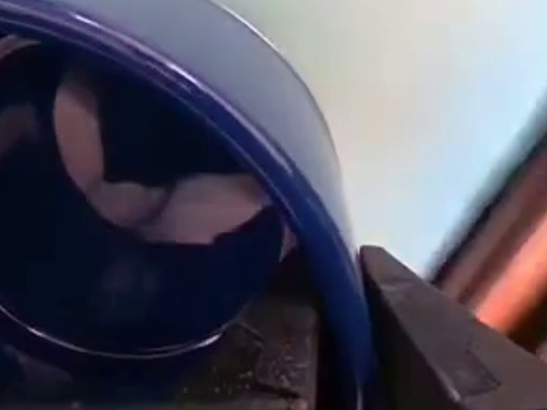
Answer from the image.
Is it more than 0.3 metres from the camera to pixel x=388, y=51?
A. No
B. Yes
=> A
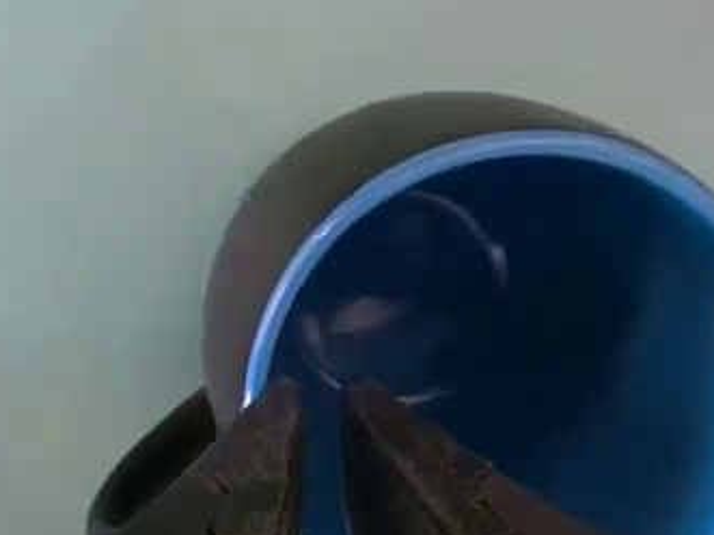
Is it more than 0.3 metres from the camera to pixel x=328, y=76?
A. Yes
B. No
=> B
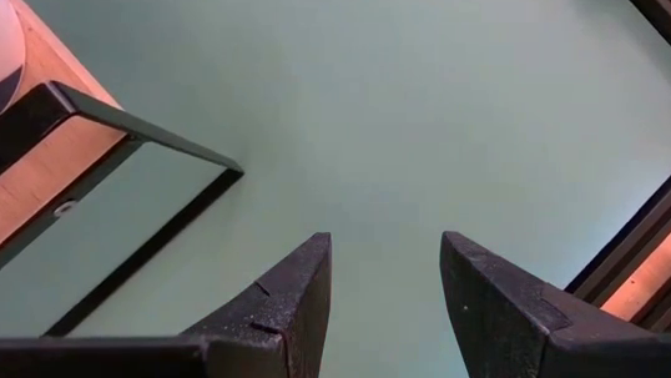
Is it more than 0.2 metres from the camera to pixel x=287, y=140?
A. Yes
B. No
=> A
